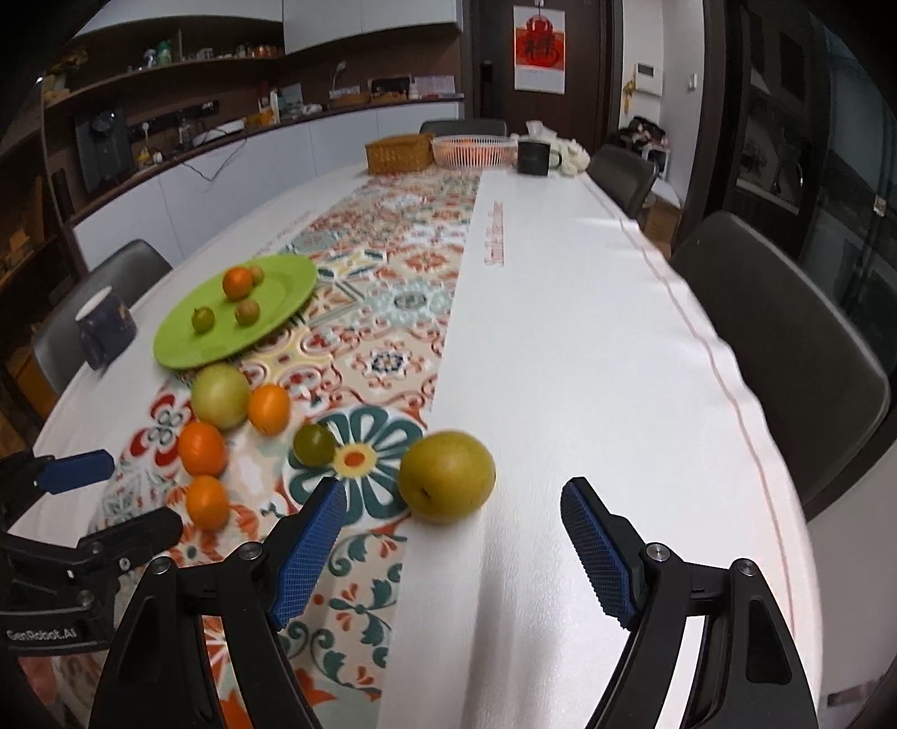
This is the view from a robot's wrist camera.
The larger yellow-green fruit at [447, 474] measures 2 inches across.
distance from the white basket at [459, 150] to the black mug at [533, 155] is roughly 8 inches
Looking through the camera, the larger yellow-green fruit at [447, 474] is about 6 inches away.
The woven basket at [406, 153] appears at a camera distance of 30 inches.
